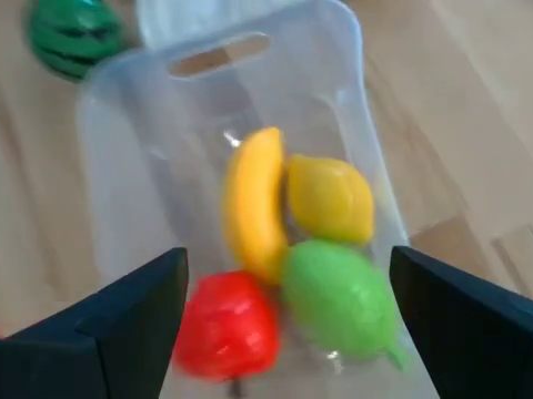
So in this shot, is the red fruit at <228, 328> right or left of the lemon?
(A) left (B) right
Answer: A
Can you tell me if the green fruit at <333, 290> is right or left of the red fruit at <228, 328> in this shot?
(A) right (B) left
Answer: A
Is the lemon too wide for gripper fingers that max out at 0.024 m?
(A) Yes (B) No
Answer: A
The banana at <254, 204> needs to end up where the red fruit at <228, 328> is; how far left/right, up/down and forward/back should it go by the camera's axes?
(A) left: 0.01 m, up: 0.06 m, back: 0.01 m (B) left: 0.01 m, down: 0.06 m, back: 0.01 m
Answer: B
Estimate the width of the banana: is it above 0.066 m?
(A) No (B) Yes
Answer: A
